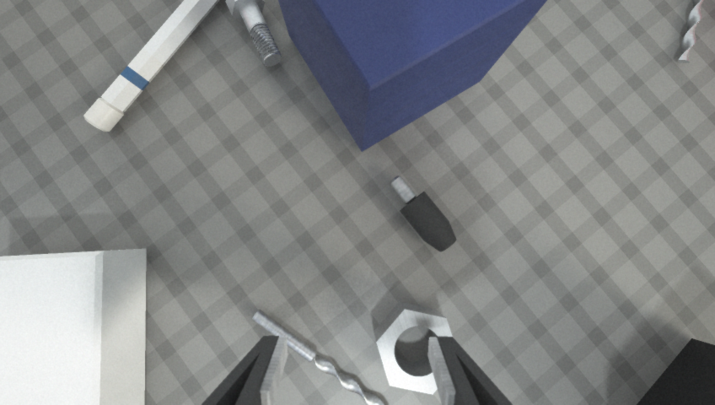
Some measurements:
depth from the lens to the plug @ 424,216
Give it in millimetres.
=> 120 millimetres
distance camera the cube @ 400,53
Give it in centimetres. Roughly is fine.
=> 8 centimetres
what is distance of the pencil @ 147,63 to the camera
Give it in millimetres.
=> 128 millimetres
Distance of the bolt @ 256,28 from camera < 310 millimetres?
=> yes
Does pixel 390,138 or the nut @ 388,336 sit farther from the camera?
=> pixel 390,138
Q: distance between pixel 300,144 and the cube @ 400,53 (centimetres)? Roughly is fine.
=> 7 centimetres
